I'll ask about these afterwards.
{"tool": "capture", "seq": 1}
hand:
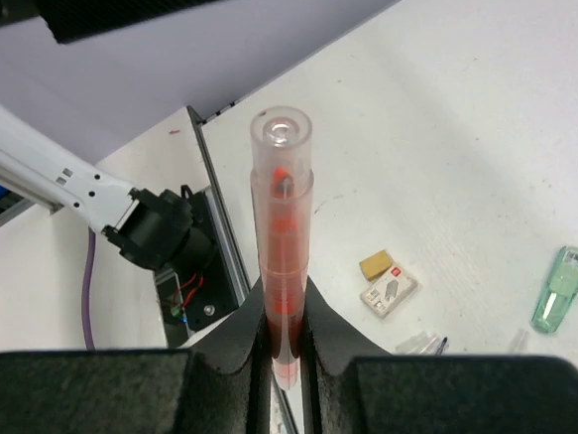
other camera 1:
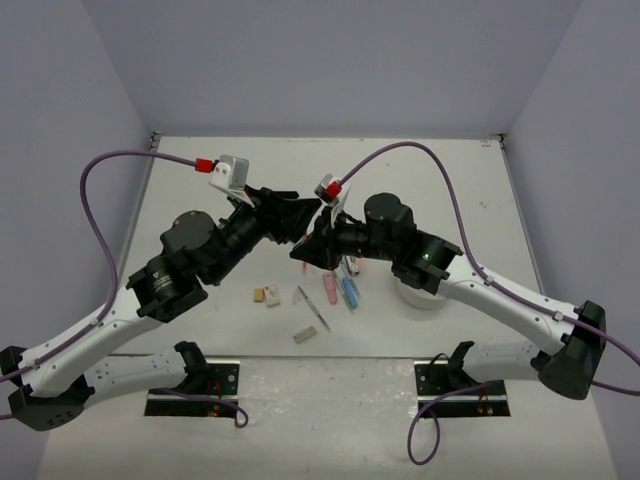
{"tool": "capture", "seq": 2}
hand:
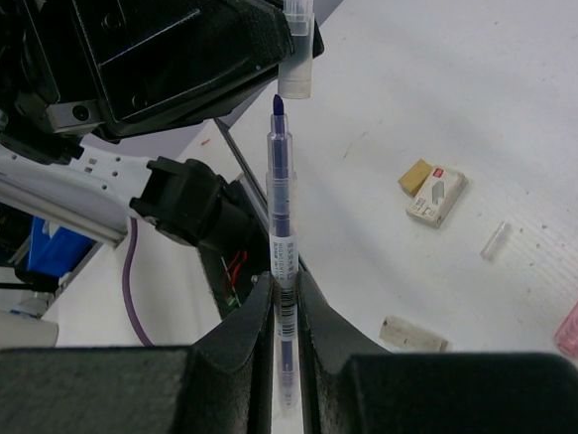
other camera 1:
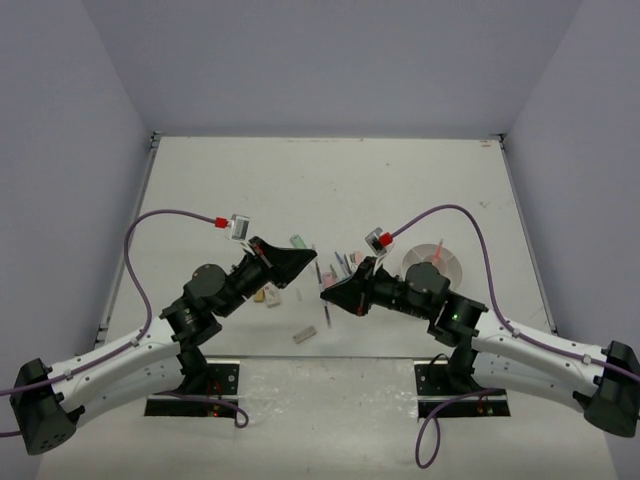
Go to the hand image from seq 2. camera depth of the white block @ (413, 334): 0.318 meters.
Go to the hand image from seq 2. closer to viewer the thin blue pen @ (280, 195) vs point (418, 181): The thin blue pen @ (280, 195).
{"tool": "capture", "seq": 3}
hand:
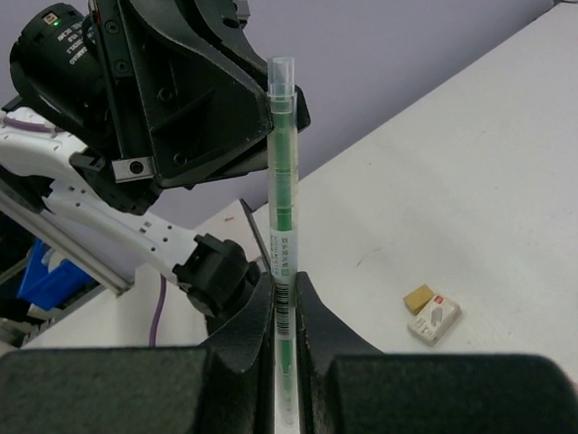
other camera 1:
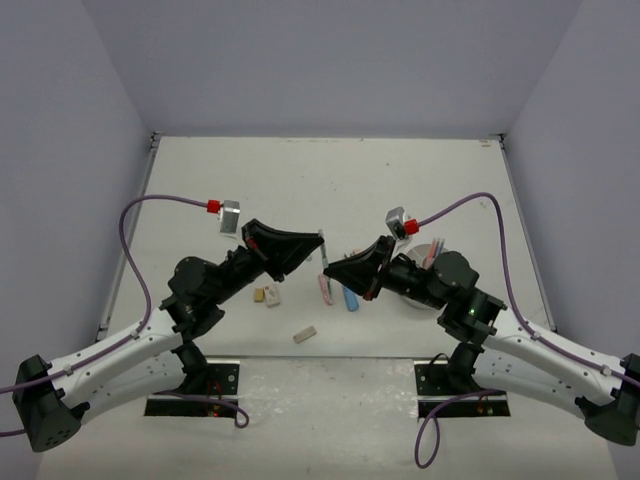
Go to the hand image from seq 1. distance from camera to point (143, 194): 0.405 meters.
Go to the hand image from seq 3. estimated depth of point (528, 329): 0.380 meters.
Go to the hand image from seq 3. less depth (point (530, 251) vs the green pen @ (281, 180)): The green pen @ (281, 180).
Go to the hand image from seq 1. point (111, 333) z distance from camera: 0.544 meters.
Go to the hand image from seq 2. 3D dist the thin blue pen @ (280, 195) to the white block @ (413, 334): 0.243 meters.
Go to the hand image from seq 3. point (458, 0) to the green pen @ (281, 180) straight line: 0.778 meters.
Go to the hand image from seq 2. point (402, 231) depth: 0.378 meters.
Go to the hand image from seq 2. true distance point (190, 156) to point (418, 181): 0.457 meters.
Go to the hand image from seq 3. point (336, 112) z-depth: 0.765 meters.
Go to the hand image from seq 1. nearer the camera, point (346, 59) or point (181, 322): Point (181, 322).
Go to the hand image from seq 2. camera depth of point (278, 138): 0.118 meters.
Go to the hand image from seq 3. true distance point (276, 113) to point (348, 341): 0.068 meters.
